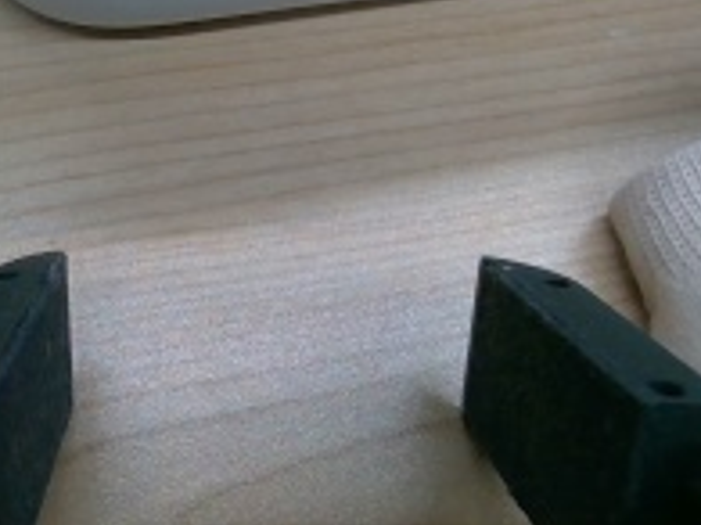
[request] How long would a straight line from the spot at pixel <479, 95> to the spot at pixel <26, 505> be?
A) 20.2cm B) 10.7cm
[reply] B
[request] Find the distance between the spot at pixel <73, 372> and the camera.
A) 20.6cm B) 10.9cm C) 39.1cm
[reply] B
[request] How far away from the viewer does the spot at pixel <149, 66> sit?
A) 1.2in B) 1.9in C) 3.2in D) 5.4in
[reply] D
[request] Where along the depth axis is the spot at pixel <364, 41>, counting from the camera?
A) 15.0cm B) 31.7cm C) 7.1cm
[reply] A
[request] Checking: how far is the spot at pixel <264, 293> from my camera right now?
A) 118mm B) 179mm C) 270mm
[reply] A
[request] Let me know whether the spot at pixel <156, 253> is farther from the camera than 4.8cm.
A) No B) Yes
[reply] B
